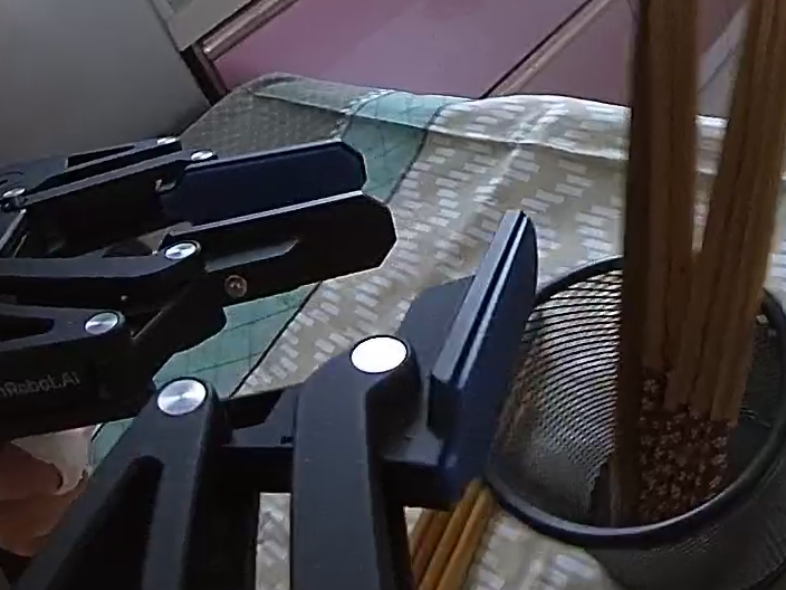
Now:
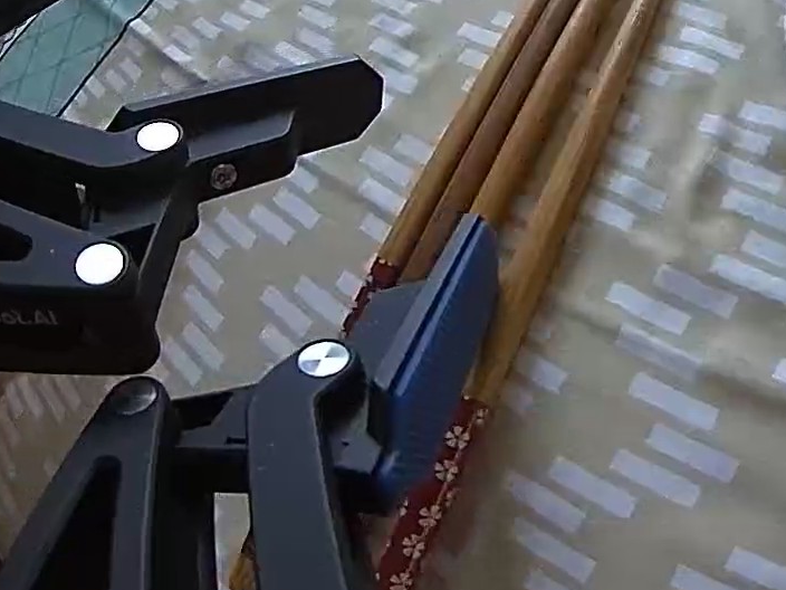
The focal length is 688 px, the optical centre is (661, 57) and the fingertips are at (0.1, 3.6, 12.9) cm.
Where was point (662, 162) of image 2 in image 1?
[510, 586]
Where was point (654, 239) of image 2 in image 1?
out of view
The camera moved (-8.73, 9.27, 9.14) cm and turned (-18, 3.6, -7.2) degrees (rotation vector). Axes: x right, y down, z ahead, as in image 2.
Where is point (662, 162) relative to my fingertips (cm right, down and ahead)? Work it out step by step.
In image 1: (510, 586)
Lens distortion: too large to triangulate
Estimated depth ~ 14.0 cm
Right of the camera = (x - centre x) * depth / focal length = (662 - 661) * 14.0 / 688 = 0.0 cm
Down from the camera = (y - centre y) * depth / focal length = (162 - 57) * 14.0 / 688 = 2.1 cm
Offset = (right, down, depth) - fingertips = (0.0, 2.1, 14.0) - (0.1, 3.6, 12.9) = (-0.1, -1.5, 1.1) cm
Would closing now pinch that exact spot? maybe
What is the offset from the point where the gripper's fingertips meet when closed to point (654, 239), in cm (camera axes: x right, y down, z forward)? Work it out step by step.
In image 1: out of view, so can't triangulate
Estimated depth ~ 12.9 cm
Right of the camera = (x - centre x) * depth / focal length = (654 - 661) * 12.9 / 688 = -0.1 cm
Down from the camera = (y - centre y) * depth / focal length = (239 - 57) * 12.9 / 688 = 3.4 cm
Offset = (right, down, depth) - fingertips = (-0.1, 3.4, 12.9) - (0.1, 3.6, 12.9) = (-0.2, -0.2, 0.0) cm
Would closing now pinch that exact spot? yes
